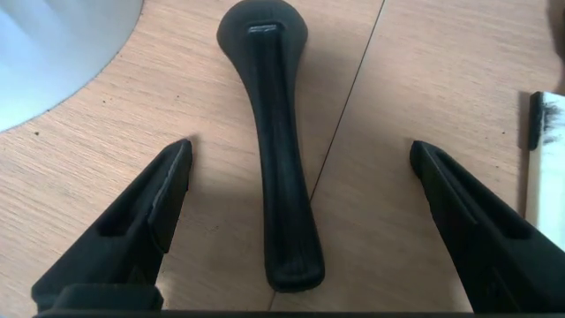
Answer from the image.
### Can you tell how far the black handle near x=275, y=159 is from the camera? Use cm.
12.8 centimeters.

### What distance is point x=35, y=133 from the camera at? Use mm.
146 millimeters.

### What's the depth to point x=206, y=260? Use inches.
5.0 inches.

